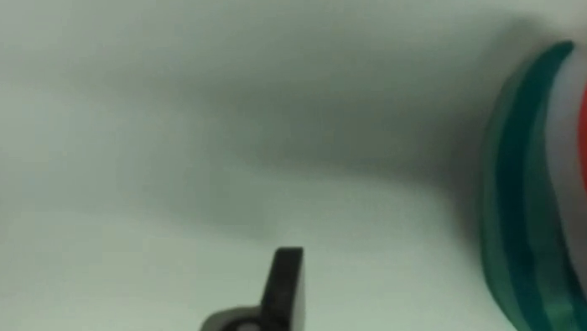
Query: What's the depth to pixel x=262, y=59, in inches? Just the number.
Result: 7
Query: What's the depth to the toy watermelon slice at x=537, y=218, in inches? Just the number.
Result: 6
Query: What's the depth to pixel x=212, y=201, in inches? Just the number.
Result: 7
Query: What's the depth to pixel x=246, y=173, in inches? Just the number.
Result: 7
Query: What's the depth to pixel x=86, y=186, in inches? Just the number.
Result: 7
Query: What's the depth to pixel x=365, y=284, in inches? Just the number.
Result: 8
